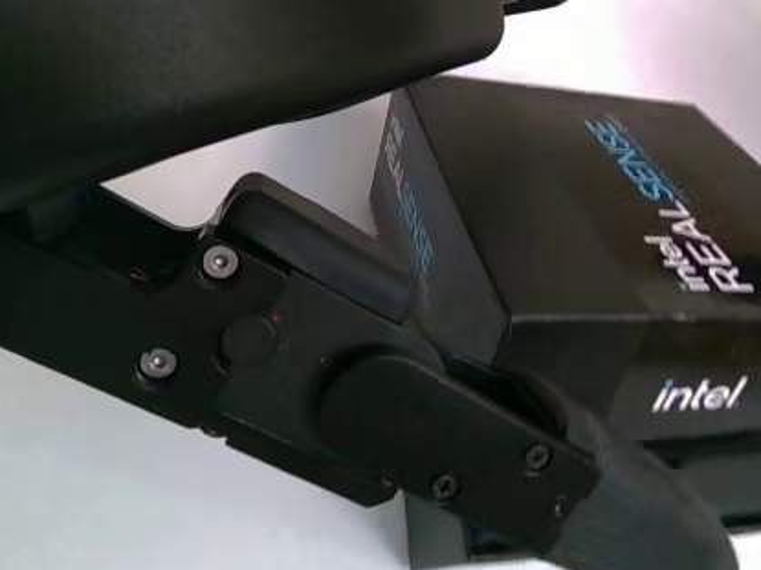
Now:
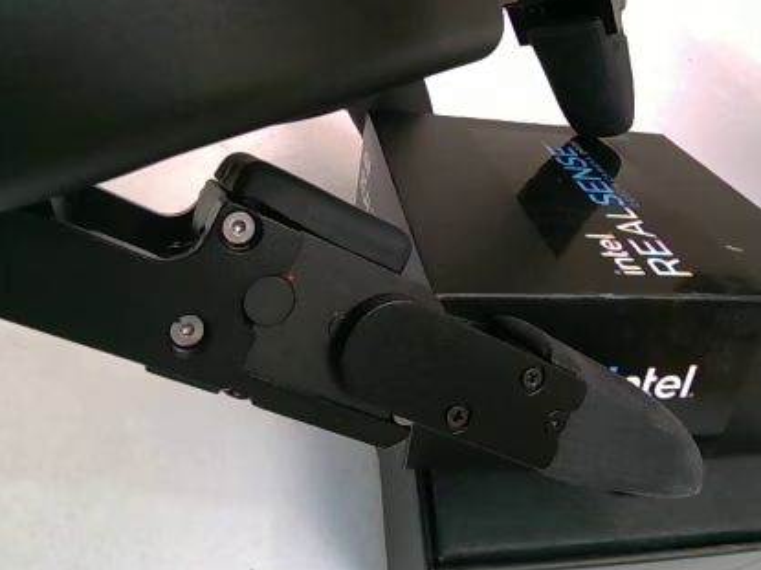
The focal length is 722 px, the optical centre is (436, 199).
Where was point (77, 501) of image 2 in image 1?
[88, 466]
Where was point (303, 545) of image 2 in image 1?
[316, 509]
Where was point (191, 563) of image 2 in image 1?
[206, 529]
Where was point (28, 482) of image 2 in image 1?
[35, 448]
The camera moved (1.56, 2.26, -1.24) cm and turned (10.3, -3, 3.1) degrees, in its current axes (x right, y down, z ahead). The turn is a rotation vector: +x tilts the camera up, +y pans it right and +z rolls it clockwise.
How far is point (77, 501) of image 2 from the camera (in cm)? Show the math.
Match in image 1: (88, 466)
Lens distortion: small
With the camera's turn undone = (88, 466) rotated by (-10.3, 3, -3.1) degrees = (124, 636)
Disparity in y = 636 - 501 = 135 px
Pixels from centre = 636 - 199 = 437 px
Depth = (focal length * move down - pixels from centre * move ahead) / disparity = (722 * 2.26 - 437 * (-1.24)) / 135 = (1631.72 - (-541.88)) / 135 = 2173.6 / 135 = 16.1 cm
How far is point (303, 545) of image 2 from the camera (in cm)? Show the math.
Match in image 1: (316, 509)
Lens distortion: small
With the camera's turn undone = (316, 509) rotated by (-10.3, 3, -3.1) degrees = (367, 680)
Disparity in y = 680 - 545 = 135 px
Pixels from centre = 680 - 199 = 481 px
Depth = (focal length * move down - pixels from centre * move ahead) / disparity = (722 * 2.26 - 481 * (-1.24)) / 135 = (1631.72 - (-596.44)) / 135 = 2228.16 / 135 = 16.5 cm
